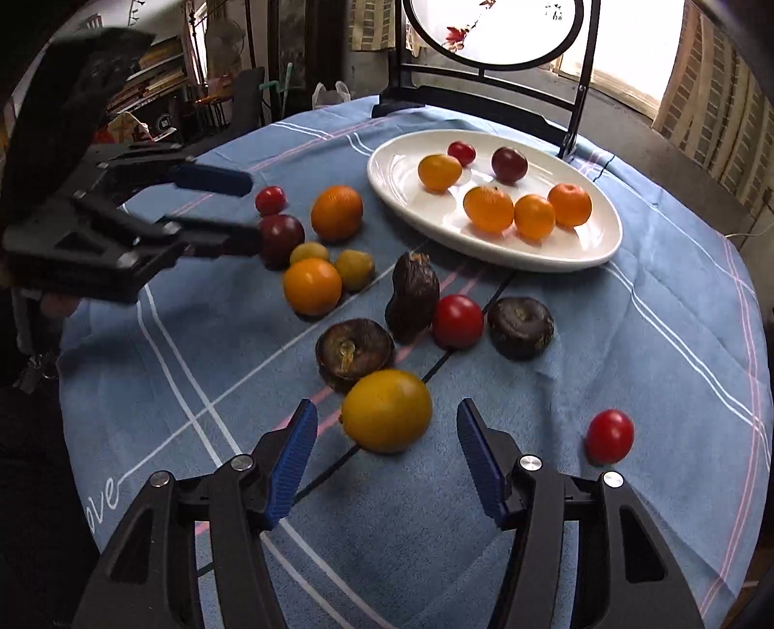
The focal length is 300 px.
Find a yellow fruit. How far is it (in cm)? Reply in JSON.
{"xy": [388, 409], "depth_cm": 11.8}
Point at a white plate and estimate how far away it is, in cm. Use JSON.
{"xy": [393, 156], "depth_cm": 28.0}
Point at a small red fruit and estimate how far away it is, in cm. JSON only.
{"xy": [270, 202], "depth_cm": 24.5}
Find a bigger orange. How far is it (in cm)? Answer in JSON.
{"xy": [337, 210], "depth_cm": 20.6}
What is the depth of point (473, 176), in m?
0.289
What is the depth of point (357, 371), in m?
0.145
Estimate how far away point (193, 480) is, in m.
0.066
